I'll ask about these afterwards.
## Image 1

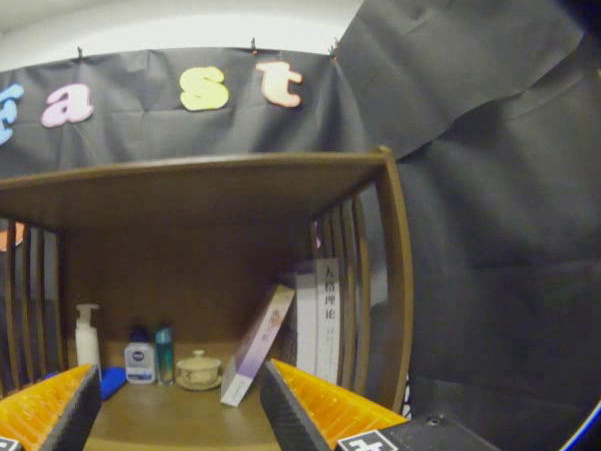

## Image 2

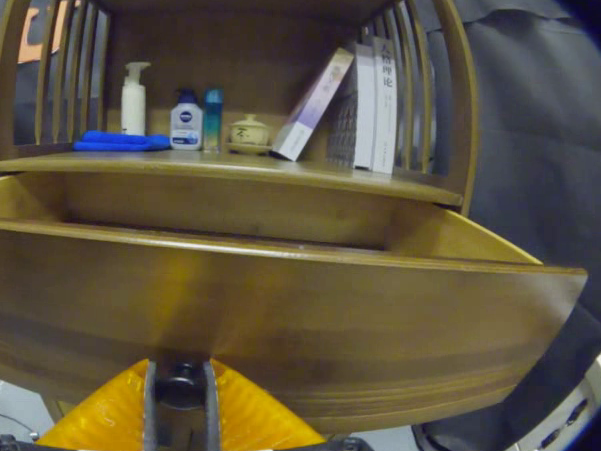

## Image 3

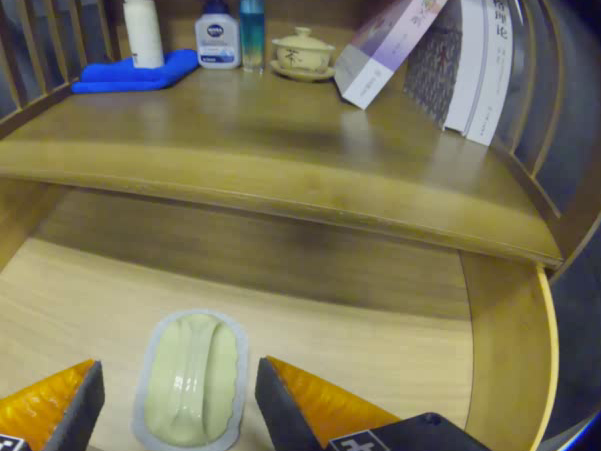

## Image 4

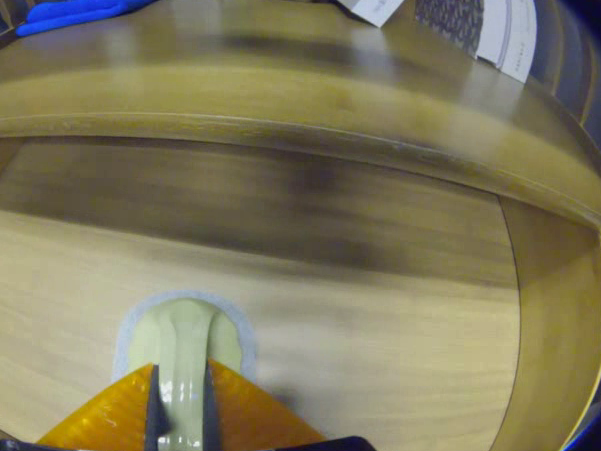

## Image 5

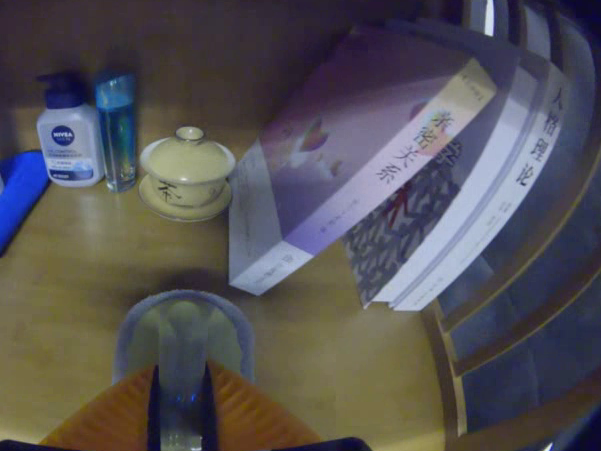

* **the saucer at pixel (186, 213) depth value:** 26.9 cm
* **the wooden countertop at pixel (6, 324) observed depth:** 14.9 cm
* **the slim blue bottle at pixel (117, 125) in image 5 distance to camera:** 23.5 cm
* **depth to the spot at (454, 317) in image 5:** 25.6 cm
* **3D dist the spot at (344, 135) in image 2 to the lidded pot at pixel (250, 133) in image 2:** 16.4 cm
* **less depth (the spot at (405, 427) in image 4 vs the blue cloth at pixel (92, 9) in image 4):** the spot at (405, 427) in image 4
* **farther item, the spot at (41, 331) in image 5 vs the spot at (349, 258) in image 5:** the spot at (349, 258) in image 5
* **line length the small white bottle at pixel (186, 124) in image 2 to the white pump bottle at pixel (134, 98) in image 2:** 11.4 cm
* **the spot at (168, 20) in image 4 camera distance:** 20.2 cm
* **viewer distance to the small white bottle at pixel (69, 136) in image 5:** 22.9 cm
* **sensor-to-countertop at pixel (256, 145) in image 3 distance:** 24.7 cm
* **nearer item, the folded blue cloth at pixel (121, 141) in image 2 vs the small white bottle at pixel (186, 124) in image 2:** the folded blue cloth
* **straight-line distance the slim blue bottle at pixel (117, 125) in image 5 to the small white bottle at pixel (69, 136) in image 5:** 5.0 cm
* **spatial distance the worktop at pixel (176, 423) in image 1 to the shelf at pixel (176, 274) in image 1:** 33.0 cm
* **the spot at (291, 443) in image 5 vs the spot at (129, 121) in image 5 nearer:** the spot at (291, 443) in image 5
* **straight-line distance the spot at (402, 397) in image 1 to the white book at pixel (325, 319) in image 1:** 20.7 cm
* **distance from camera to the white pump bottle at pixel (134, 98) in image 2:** 49.3 cm
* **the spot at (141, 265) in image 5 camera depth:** 23.3 cm
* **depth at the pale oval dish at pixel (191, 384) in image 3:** 19.5 cm
